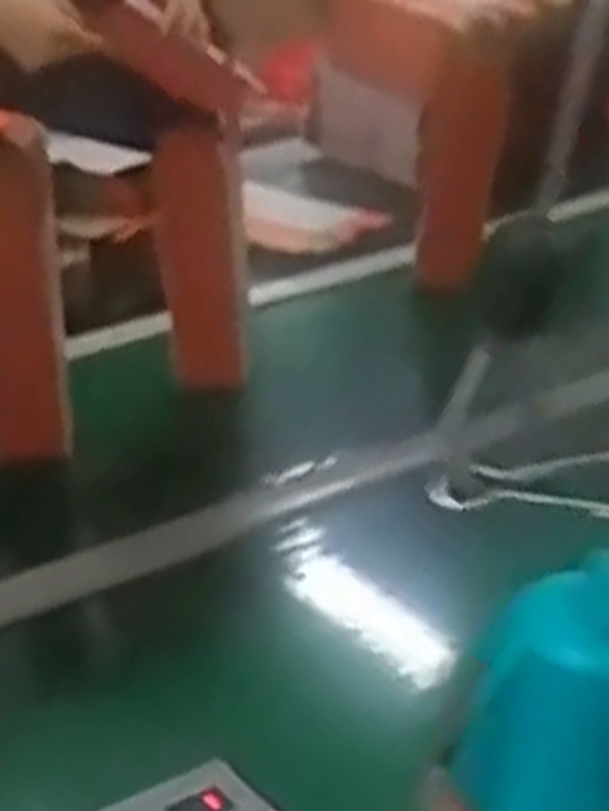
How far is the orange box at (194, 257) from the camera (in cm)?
107.7
